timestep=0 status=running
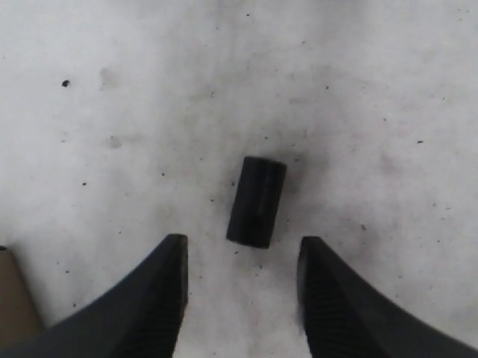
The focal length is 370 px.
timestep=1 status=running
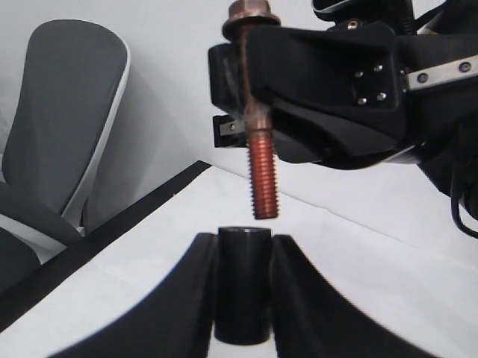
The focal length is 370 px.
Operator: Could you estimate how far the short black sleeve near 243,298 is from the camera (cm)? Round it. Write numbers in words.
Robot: Ten centimetres
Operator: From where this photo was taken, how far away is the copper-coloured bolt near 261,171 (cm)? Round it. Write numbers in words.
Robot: Twelve centimetres
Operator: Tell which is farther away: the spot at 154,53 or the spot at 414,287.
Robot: The spot at 154,53
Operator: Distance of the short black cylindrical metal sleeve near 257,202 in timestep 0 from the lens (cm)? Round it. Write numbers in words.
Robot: Fourteen centimetres
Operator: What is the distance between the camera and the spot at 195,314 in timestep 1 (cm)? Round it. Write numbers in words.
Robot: Seven centimetres
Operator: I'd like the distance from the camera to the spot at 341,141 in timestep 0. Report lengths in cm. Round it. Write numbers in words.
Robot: Fifteen centimetres
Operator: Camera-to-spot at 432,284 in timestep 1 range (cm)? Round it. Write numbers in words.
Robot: Sixty-two centimetres
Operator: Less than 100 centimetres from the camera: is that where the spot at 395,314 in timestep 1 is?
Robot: Yes
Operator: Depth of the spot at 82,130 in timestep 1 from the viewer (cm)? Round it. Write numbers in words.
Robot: Sixty-six centimetres
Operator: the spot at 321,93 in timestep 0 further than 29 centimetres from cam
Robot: No
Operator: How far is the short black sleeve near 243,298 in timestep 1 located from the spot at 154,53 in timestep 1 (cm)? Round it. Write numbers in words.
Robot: Seventy-five centimetres
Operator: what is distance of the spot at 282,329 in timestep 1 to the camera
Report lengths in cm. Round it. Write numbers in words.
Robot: Ten centimetres
